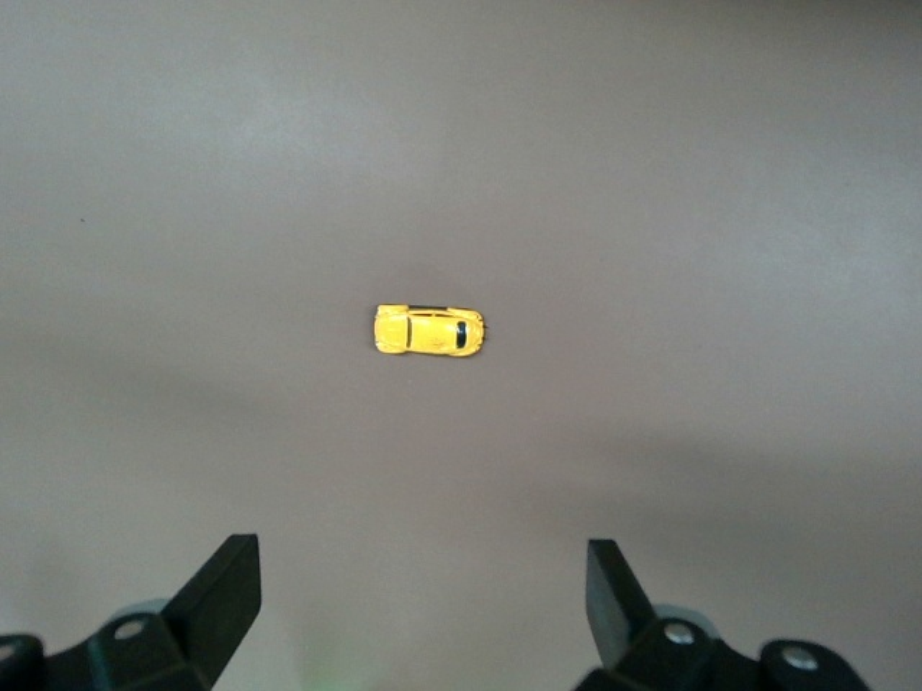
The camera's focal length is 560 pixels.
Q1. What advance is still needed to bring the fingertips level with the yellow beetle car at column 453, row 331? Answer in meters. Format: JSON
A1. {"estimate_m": 0.364}

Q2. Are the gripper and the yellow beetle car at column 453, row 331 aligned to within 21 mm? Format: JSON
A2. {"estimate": false}

